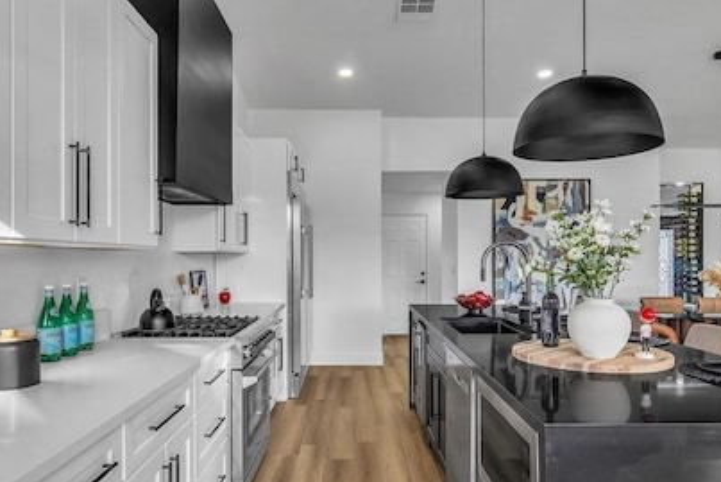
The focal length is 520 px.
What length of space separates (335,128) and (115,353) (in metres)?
4.76

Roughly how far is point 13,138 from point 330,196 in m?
5.02

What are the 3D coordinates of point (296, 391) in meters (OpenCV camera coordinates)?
(-0.62, 1.44, 4.90)

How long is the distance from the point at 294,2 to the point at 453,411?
312 centimetres

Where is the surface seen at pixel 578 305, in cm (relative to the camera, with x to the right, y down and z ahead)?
(83, 25, 198)

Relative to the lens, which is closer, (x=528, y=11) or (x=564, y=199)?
(x=528, y=11)

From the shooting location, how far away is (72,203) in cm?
180

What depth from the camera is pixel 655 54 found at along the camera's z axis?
4918 millimetres

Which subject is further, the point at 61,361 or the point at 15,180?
the point at 61,361

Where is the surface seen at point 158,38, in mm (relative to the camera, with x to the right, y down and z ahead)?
(-960, -954, 2516)

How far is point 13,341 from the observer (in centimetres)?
157

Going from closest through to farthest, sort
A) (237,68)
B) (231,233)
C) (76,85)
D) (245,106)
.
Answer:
1. (76,85)
2. (231,233)
3. (237,68)
4. (245,106)

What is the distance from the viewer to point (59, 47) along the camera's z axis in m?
1.74

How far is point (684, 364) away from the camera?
1946mm

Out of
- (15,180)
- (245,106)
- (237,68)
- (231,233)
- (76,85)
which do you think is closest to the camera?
(15,180)

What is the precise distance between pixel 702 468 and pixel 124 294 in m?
2.75

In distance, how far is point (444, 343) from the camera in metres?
2.78

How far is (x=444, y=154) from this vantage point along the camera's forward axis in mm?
6866

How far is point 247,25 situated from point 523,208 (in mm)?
4190

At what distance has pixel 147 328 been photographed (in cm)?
279

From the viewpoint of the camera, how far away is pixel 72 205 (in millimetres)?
1800

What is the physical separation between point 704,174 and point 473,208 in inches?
141

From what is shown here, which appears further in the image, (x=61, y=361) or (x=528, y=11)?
(x=528, y=11)
